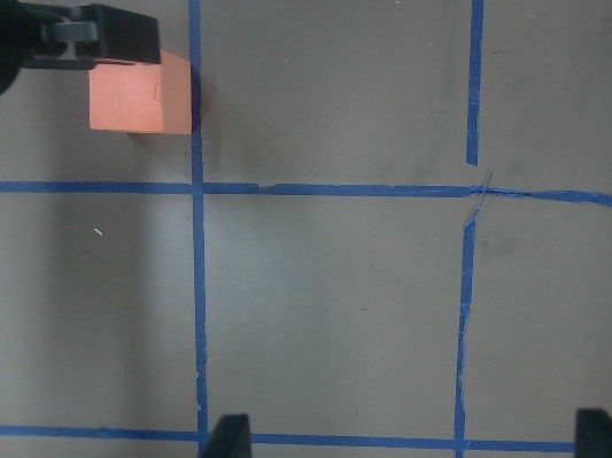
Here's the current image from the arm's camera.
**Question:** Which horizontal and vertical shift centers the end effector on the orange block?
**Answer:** Left: 19.2cm, up: 13.2cm

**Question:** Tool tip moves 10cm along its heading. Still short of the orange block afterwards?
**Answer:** Yes

